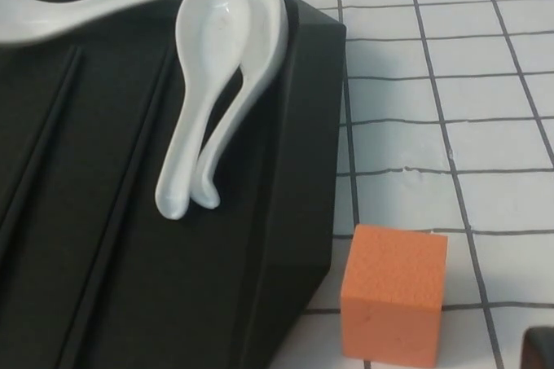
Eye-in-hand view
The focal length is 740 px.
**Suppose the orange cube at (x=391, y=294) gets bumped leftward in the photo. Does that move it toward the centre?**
Yes

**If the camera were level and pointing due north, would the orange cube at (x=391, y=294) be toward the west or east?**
East

